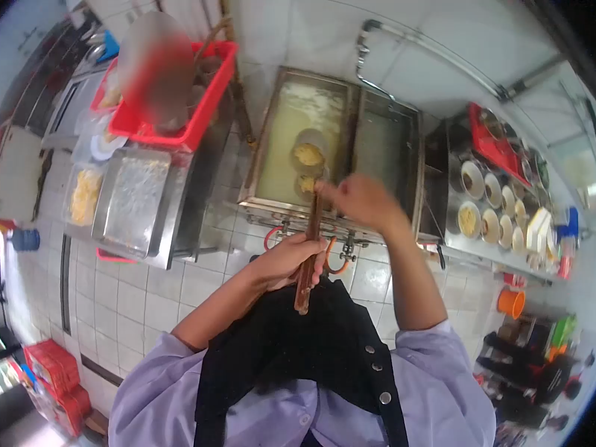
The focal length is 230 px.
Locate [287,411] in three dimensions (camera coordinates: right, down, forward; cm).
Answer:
(-0.6, 18.1, 16.7)

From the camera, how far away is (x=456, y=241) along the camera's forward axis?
799mm

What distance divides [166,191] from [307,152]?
0.48m

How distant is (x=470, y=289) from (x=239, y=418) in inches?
82.44

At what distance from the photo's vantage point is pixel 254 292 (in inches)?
14.45

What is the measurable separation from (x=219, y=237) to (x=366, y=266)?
1.06 m

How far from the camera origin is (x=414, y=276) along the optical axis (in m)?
0.33

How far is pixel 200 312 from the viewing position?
1.189 feet

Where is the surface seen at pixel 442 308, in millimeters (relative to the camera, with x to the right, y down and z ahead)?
(273, 154, 344)

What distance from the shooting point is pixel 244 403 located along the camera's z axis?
17.5 centimetres

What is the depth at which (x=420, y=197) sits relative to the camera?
803mm

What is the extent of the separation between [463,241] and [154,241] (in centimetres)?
118.6

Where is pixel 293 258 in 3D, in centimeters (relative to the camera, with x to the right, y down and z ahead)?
(-0.8, 5.7, 37.2)

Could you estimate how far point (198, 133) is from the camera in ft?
2.23

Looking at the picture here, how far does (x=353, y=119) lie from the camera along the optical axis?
31.49 inches

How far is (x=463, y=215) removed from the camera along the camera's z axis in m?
0.77
